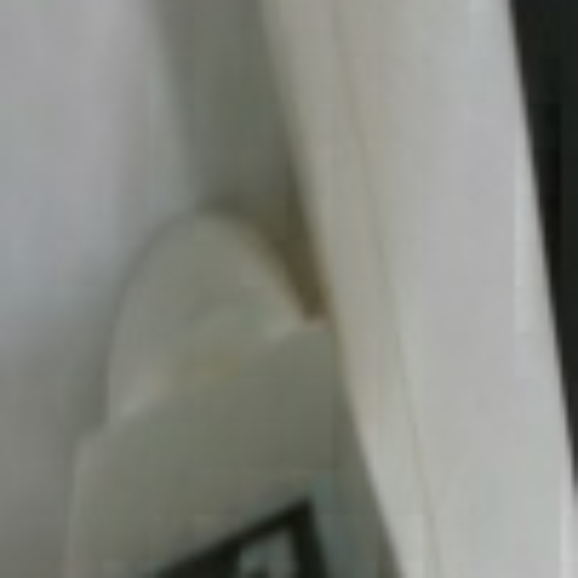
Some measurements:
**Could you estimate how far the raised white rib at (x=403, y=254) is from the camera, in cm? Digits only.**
11.8

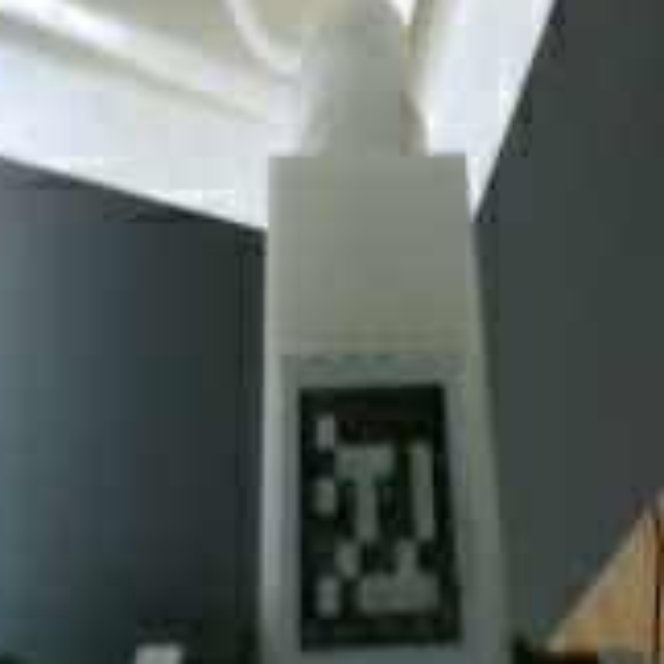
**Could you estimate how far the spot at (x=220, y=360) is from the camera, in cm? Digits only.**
24.4

